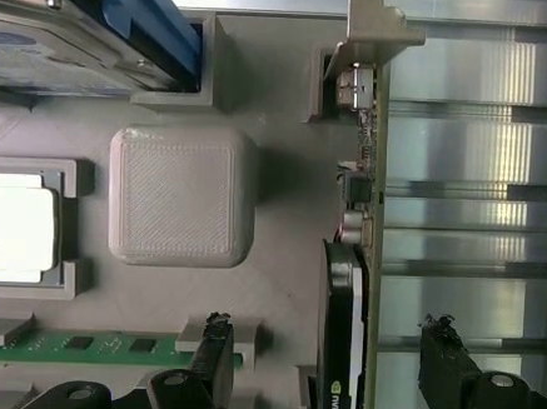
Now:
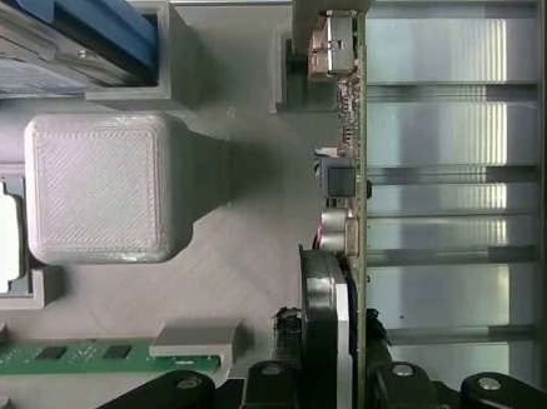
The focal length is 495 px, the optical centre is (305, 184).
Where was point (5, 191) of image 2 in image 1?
[43, 185]
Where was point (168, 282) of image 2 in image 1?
[194, 280]
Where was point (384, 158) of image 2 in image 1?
[410, 171]
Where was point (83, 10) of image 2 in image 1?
[150, 23]
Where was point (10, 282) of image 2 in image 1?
[43, 272]
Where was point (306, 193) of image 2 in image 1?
[329, 198]
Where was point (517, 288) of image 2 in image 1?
[532, 303]
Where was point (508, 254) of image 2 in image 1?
[525, 270]
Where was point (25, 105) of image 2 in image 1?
[65, 102]
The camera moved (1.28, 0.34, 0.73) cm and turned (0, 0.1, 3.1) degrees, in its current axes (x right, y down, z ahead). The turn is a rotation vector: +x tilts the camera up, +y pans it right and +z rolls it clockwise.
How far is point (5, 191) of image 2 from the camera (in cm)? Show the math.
Same point in image 1: (43, 185)
Lens distortion: small
Corrected for the turn = (43, 185) rotated by (0, -0.1, -3.1) degrees = (42, 199)
Shift in x = 42 - 5 = 37 px
Pixels from centre = 42 - 305 = -263 px
Depth = (focal length * move right - pixels from centre * move ahead) / shift = (495 * 1.28 - (-263) * 0.73) / 37 = (633.6 - (-191.99)) / 37 = 825.59 / 37 = 22.3 cm
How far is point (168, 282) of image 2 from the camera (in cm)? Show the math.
Same point in image 1: (194, 280)
Lens distortion: small
Corrected for the turn = (194, 280) rotated by (0, -0.1, -3.1) degrees = (198, 286)
Shift in x = 198 - 168 = 30 px
Pixels from centre = 198 - 305 = -107 px
Depth = (focal length * move right - pixels from centre * move ahead) / shift = (495 * 1.28 - (-107) * 0.73) / 30 = (633.6 - (-78.11)) / 30 = 711.71 / 30 = 23.7 cm
